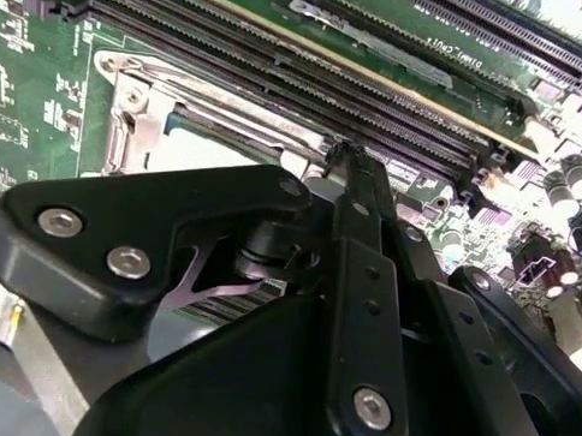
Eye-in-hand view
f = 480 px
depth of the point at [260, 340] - 7.7 cm.
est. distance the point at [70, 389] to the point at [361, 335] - 4.3 cm.
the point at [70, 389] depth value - 6.9 cm.
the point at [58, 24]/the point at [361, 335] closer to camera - The point at [361, 335].
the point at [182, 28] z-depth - 15.1 cm.
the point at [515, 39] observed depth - 12.5 cm.
